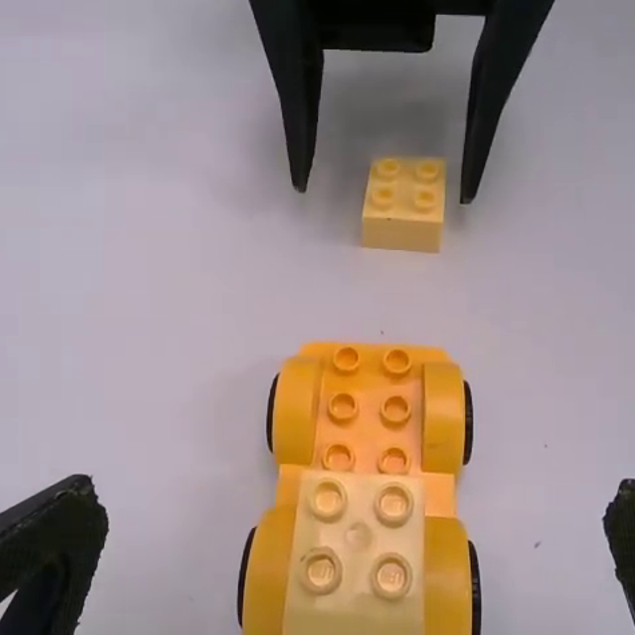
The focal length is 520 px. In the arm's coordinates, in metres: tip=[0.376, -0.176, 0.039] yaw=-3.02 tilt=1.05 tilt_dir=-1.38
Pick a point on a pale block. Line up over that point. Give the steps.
Pale block: pixel (356, 562)
Going straight down, the gripper lands at: (370, 544)
Offset right in the picture ≈ -0.003 m
Offset up in the picture ≈ -0.004 m
Picture right, in the arm's axes = (cos(yaw), sin(yaw)) = (cos(-3.02), sin(-3.02)) = (-0.993, -0.121)
Picture up, in the arm's axes = (-sin(yaw), cos(yaw)) = (0.121, -0.993)
Move = offset right × picture right + offset up × picture up = -0.003 × (-0.993, -0.121) + (-0.004) × (0.121, -0.993) = (0.002, 0.004) m
New position = tip + move = (0.376, -0.176) + (0.002, 0.004) = (0.378, -0.172) m
Distance to move = √(0.002² + 0.004²) = 0.004 m
Already lined up (within 0.02 m)? 0.004 < 0.02, so yes
